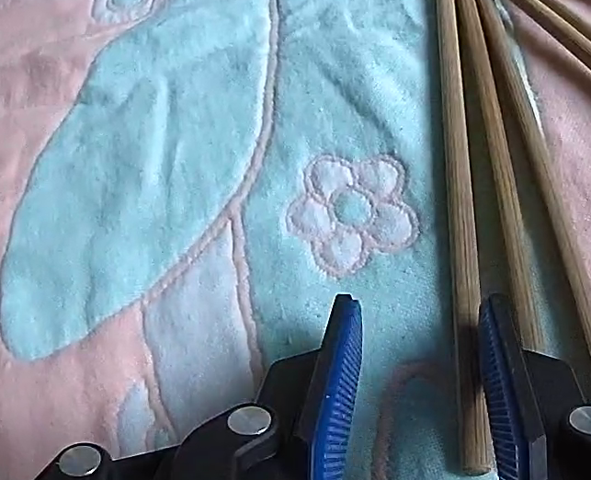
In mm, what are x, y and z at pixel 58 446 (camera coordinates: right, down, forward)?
(-68, 57, 140)

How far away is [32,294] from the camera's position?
0.555 feet

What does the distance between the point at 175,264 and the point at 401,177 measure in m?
0.071

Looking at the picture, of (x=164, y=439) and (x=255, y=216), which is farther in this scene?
(x=255, y=216)

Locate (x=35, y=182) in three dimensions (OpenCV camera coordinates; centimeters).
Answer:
(-9.9, -1.8, 19.7)

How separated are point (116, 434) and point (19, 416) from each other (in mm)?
35

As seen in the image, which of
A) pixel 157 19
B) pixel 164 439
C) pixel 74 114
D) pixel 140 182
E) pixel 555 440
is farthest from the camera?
pixel 157 19

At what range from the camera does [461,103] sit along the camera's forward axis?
168 mm

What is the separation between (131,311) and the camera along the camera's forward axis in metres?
0.159

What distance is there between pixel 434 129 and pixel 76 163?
127 millimetres

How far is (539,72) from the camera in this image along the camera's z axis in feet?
0.567

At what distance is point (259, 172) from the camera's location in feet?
0.577

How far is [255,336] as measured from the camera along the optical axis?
147mm

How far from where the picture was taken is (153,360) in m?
0.149

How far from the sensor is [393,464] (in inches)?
4.79

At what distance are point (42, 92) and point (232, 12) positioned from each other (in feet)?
0.302

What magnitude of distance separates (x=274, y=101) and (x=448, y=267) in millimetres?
86

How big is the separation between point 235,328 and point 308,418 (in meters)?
0.070

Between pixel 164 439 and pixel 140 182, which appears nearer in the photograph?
pixel 164 439

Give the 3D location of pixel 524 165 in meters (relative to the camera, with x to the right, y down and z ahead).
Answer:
(0.066, -0.021, 0.154)

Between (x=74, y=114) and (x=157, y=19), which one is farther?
(x=157, y=19)

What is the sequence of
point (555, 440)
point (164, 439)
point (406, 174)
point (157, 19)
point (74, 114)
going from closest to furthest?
point (555, 440)
point (164, 439)
point (406, 174)
point (74, 114)
point (157, 19)

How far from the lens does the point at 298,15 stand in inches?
8.50
